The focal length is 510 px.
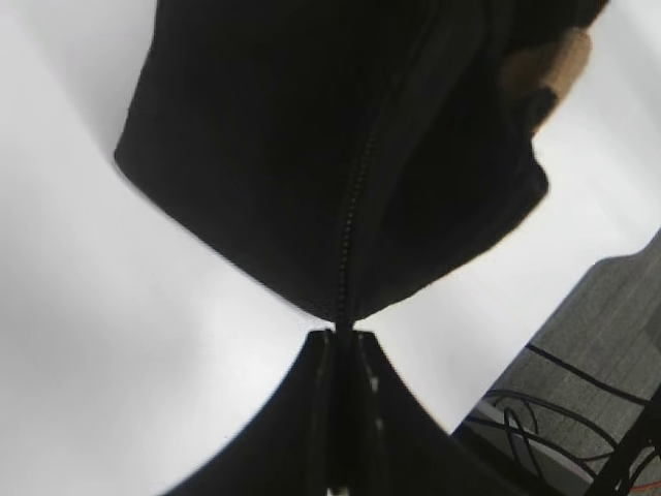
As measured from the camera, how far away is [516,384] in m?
1.20

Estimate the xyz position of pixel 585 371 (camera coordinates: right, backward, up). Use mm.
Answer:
(631, -1283, -345)

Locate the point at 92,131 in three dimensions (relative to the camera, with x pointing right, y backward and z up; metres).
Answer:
(-0.125, -0.265, 0.053)

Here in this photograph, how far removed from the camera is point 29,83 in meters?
0.26

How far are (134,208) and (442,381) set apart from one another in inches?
7.78

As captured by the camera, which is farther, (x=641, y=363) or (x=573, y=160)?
(x=641, y=363)

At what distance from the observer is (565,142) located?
0.36 m

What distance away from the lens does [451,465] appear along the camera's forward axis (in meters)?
0.07

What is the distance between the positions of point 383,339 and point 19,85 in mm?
232

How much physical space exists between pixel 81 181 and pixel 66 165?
0.033 ft

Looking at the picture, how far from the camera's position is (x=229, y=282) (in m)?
0.27

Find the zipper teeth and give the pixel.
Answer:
(356, 196)

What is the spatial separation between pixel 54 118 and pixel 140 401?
14.9 centimetres

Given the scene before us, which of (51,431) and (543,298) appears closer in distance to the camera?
(51,431)

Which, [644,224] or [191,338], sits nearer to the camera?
[191,338]

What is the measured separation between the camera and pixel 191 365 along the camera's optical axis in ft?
0.85

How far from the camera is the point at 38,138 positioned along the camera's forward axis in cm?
25.4

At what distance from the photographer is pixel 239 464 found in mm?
67
